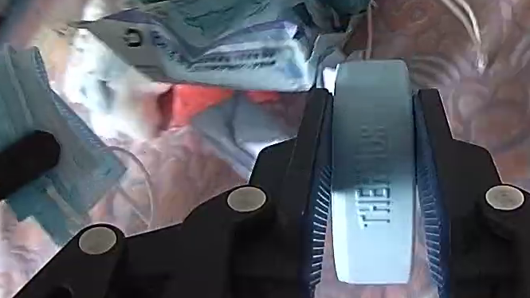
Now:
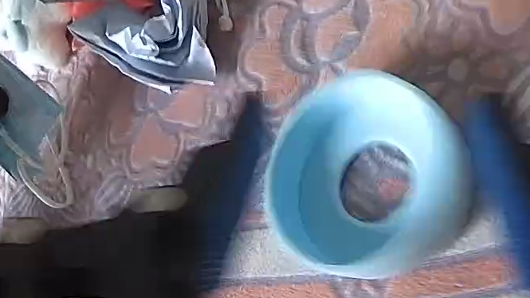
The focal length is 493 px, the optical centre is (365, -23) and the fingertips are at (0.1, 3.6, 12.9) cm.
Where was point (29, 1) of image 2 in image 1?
[123, 66]
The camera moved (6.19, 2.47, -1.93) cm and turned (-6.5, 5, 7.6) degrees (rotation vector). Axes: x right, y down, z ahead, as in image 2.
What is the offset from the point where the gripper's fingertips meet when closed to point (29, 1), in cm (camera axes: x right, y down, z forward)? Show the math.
Match in image 1: (123, 66)
Lens distortion: too large to triangulate
Estimated depth ≈ 26.3 cm
Right of the camera ≈ -21.6 cm
Down from the camera ≈ 1.5 cm
Offset = (right, down, depth) - fingertips = (-21.6, 1.5, 26.3) - (0.1, 3.6, 12.9) = (-21.7, -2.1, 13.4) cm
Would the fingertips close on that exact spot? no
